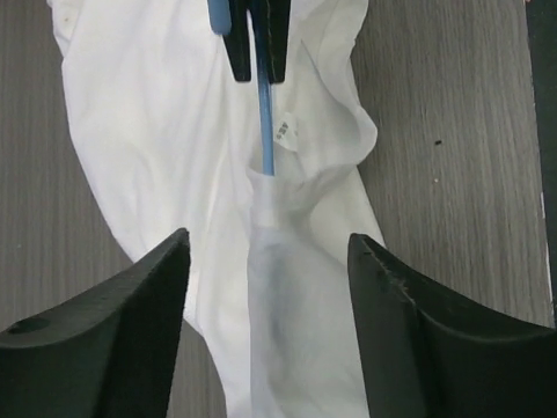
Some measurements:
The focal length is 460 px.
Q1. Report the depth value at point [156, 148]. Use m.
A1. 0.346 metres

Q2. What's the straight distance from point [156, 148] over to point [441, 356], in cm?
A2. 30.5 centimetres

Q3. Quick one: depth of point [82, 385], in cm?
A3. 7.0 centimetres

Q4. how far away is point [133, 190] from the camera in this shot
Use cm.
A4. 34.5 centimetres

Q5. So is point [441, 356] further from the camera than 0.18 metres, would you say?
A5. no

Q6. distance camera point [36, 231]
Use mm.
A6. 424 millimetres

